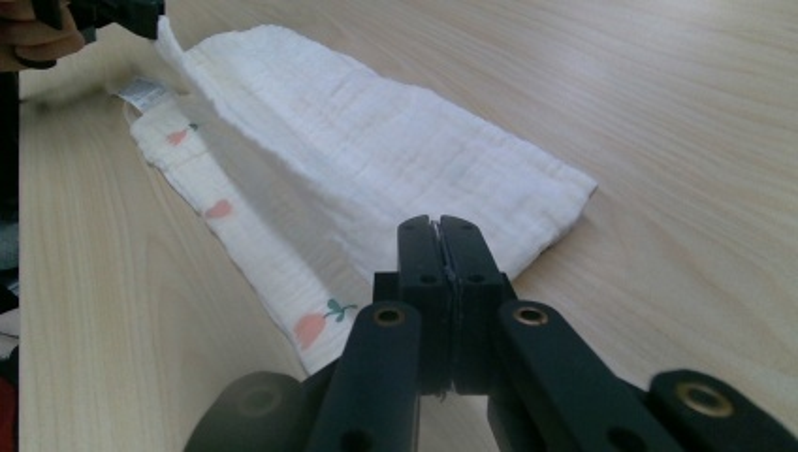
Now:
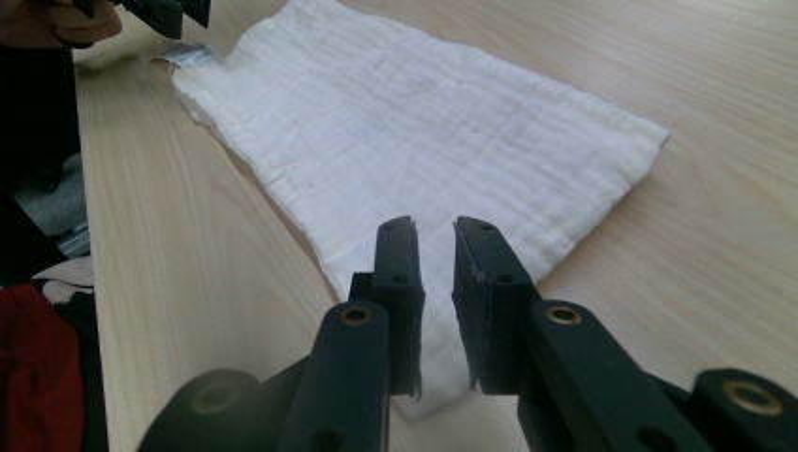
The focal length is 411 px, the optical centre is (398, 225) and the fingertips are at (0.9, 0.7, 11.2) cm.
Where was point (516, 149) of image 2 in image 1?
[458, 190]
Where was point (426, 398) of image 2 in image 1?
out of view
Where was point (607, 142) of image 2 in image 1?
[541, 188]
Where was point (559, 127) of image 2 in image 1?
[499, 170]
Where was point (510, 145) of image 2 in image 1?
[453, 186]
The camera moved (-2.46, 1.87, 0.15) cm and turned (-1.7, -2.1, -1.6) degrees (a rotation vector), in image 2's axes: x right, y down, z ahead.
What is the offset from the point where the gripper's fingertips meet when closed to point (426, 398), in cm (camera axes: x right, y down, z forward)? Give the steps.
Match in image 1: out of view, so can't triangulate
Depth by eye ≈ 13.4 cm
Right of the camera = (x - centre x) × depth / focal length = (426 - 398) × 13.4 / 411 = 0.9 cm
Down from the camera = (y - centre y) × depth / focal length = (398 - 225) × 13.4 / 411 = 5.6 cm
From the fingertips = (right, down, depth) - fingertips = (0.9, 5.6, 13.4) - (0.9, 0.7, 11.2) = (0.0, 4.9, 2.2) cm
Would closing now pinch that exact spot? no
